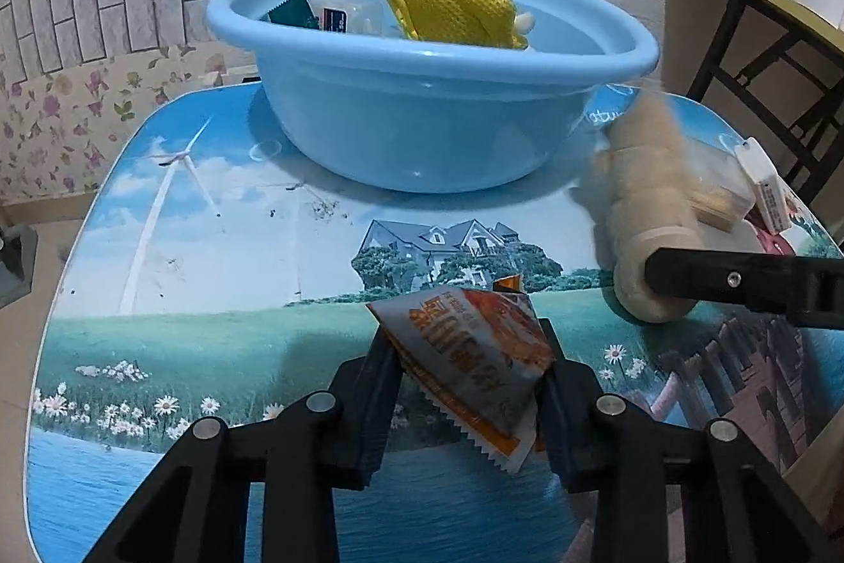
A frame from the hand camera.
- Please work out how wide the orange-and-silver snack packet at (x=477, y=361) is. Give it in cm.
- approximately 3.5 cm
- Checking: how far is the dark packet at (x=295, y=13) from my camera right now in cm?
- approximately 19.0 cm
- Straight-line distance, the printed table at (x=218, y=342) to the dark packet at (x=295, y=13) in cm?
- approximately 18.1 cm
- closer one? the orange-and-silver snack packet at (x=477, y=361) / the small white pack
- the orange-and-silver snack packet
